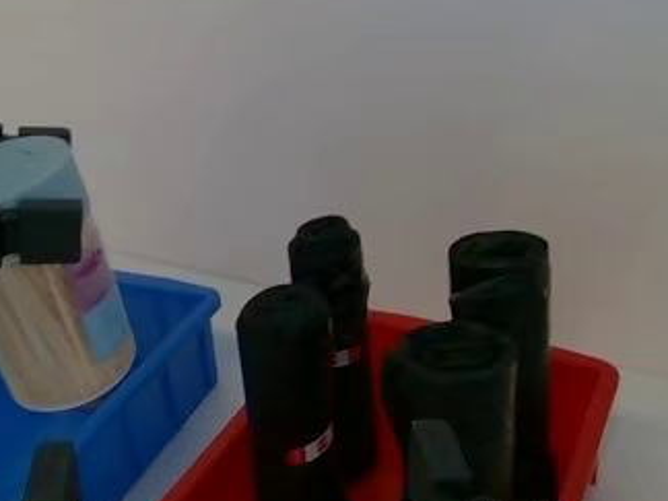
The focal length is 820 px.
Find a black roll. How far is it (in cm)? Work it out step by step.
Location: (285, 347)
Edges: (252, 437), (332, 428)
Size in the image = √((332 - 252)² + (437 - 428)²) = 81 px
Actual size ≈ 3.7 cm
Distance = focal length × actual size / size in the image = 820 × 3.7 / 81 = 37.5 cm
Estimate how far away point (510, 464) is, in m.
0.331
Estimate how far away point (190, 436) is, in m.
0.532
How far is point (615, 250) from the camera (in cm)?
50.6
